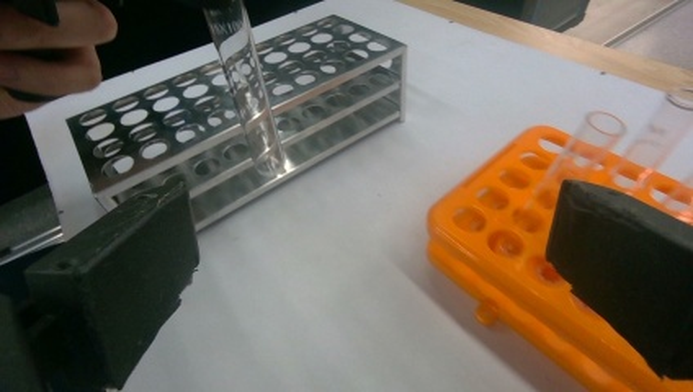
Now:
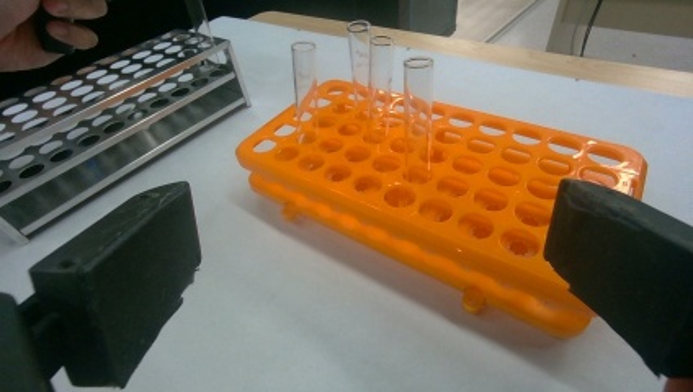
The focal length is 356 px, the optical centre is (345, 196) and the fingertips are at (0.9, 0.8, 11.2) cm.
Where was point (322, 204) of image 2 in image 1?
[543, 325]
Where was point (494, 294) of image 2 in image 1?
out of view
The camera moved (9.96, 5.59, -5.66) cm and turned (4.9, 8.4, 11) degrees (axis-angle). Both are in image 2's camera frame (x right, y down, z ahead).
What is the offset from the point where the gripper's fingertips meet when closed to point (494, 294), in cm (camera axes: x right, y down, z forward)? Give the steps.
Match in image 1: out of view, so can't triangulate
Depth by eye ≈ 18.2 cm
Right of the camera = (x - centre x) × depth / focal length = (494 - 345) × 18.2 / 356 = 7.6 cm
Down from the camera = (y - centre y) × depth / focal length = (294 - 196) × 18.2 / 356 = 5.0 cm
Offset = (right, down, depth) - fingertips = (7.6, 5.0, 18.2) - (0.9, 0.8, 11.2) = (6.7, 4.2, 7.0) cm
Between the fingers? no
